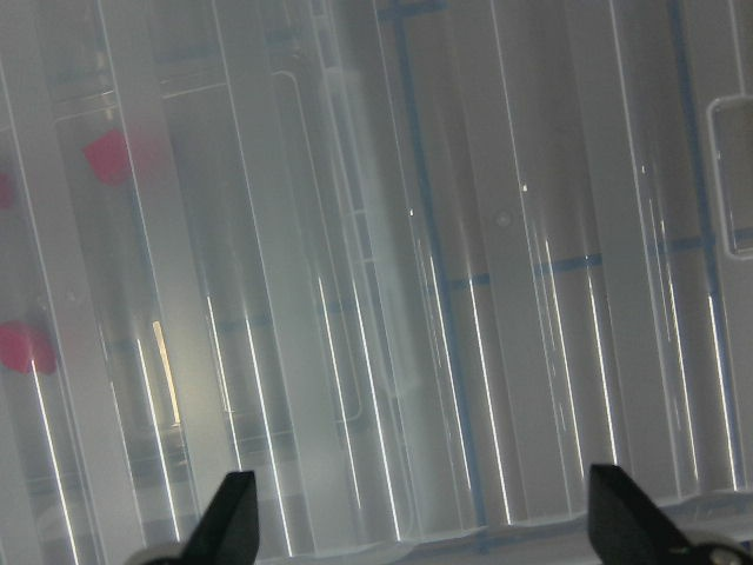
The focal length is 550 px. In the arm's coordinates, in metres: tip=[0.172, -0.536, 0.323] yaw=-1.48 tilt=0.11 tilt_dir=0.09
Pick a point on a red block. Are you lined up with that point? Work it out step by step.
Red block: pixel (106, 153)
Going straight down, the gripper lands at: (394, 346)
Gap right in the image ≈ -0.243 m
Gap up in the image ≈ 0.174 m
Image right, in the arm's axes = (cos(yaw), sin(yaw)) = (cos(-1.48), sin(-1.48)) = (0.091, -0.996)
Image up, in the arm's axes = (-sin(yaw), cos(yaw)) = (0.996, 0.091)
Move = gap right × image right + gap up × image up = -0.243 × (0.091, -0.996) + 0.174 × (0.996, 0.091) = (0.151, 0.258) m
Target = tip + move = (0.172, -0.536) + (0.151, 0.258) = (0.323, -0.278) m
Length of the move = √(0.151² + 0.258²) = 0.299 m
Lined up (within 0.02 m)? 0.299 ≥ 0.02, so no
